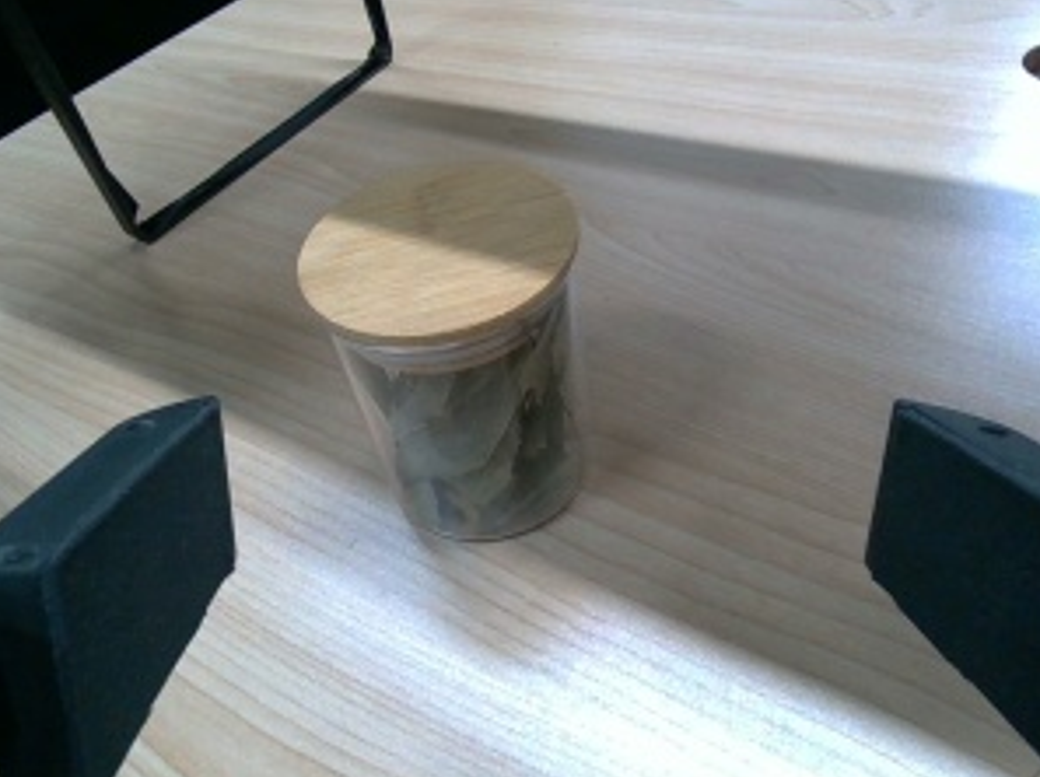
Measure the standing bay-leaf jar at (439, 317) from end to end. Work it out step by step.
Actual size ≈ 10.2 cm
Opposite edges: (439, 166), (439, 533)
Size in pixels = 533 - 166 = 367 px
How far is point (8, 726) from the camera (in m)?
0.064
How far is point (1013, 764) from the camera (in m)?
0.162
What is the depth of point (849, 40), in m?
0.386
